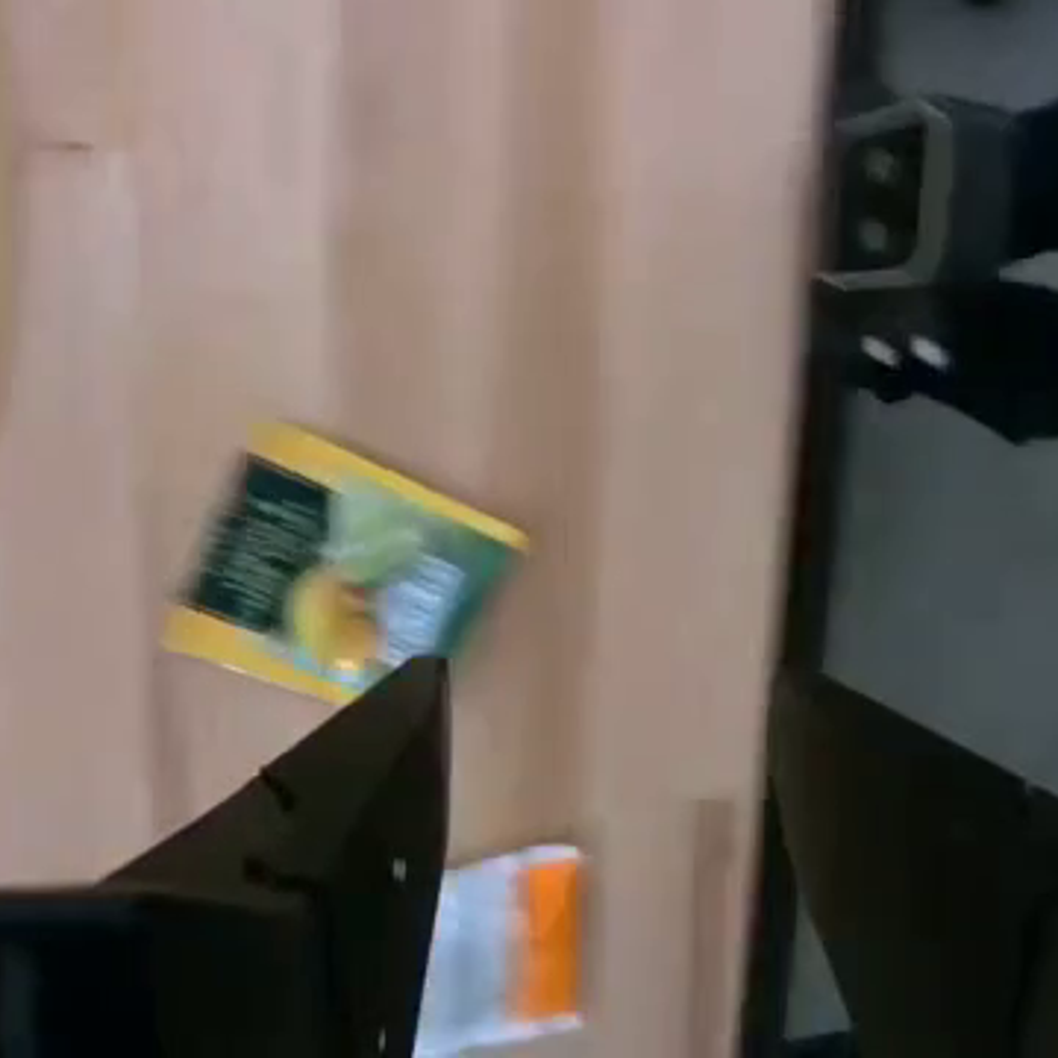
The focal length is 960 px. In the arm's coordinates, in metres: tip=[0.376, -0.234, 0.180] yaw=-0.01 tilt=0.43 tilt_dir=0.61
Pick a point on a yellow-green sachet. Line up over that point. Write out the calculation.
Yellow-green sachet: pixel (342, 565)
Spot straight below the gripper: (368, 553)
Gap right in the image ~ -0.007 m
Gap up in the image ~ -0.003 m
Image right, in the arm's axes = (cos(yaw), sin(yaw)) = (cos(-0.01), sin(-0.01)) = (1.000, -0.010)
Image up, in the arm's axes = (-sin(yaw), cos(yaw)) = (0.010, 1.000)
Move = gap right * image right + gap up * image up = -0.007 * (1.000, -0.010) + (-0.003) * (0.010, 1.000) = (-0.007, -0.003) m
Goal = tip + move = (0.376, -0.234) + (-0.007, -0.003) = (0.369, -0.237) m
Distance to move = sqrt((-0.007)**2 + (-0.003)**2) = 0.008 m
Lined up before moving (within 0.02 m)? 0.008 < 0.02, so yes
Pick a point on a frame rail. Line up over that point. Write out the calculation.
Frame rail: pixel (809, 442)
Spot straight below the gripper: (368, 553)
Gap right in the image ~ 0.138 m
Gap up in the image ~ 0.029 m
Image right, in the arm's axes = (cos(yaw), sin(yaw)) = (cos(-0.01), sin(-0.01)) = (1.000, -0.010)
Image up, in the arm's axes = (-sin(yaw), cos(yaw)) = (0.010, 1.000)
Move = gap right * image right + gap up * image up = 0.138 * (1.000, -0.010) + 0.029 * (0.010, 1.000) = (0.138, 0.028) m
Goal = tip + move = (0.376, -0.234) + (0.138, 0.028) = (0.514, -0.206) m
Distance to move = sqrt(0.138**2 + 0.028**2) = 0.141 m
Lined up before moving (within 0.02 m)? 0.141 >= 0.02, so no
